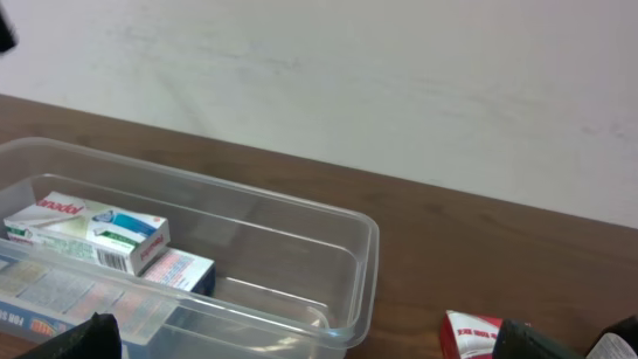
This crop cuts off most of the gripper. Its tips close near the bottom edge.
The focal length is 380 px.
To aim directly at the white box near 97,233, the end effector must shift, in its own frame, down.
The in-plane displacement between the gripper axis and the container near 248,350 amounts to 34 millimeters left and 93 millimeters down.
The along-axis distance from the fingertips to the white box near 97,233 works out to 183 millimeters.
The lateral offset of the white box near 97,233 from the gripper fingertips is 162 millimeters left.
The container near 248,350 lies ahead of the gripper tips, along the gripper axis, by 92 millimeters.
